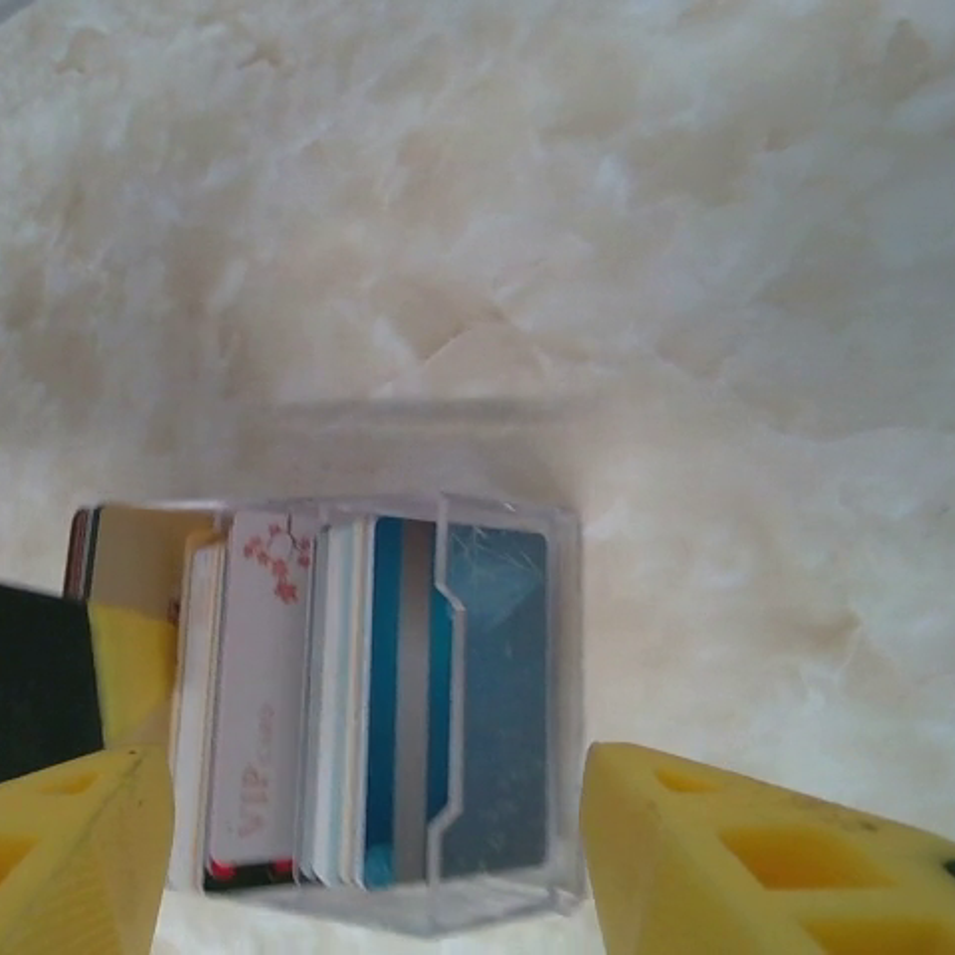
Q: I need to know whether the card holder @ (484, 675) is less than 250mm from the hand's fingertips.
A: Yes
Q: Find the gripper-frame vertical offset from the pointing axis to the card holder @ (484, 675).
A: 53mm down
